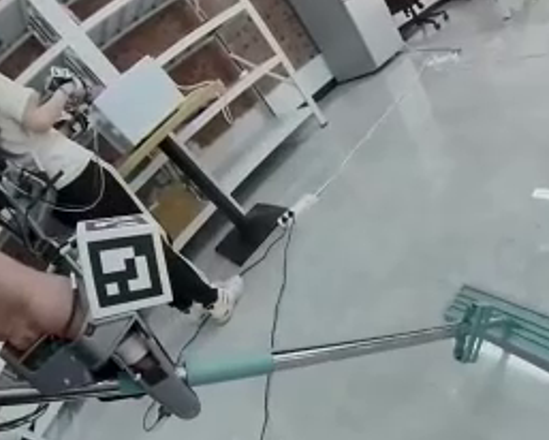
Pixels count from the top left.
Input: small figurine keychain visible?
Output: No.
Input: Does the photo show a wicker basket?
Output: No.
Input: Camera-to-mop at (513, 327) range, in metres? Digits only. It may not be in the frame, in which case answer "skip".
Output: 0.55
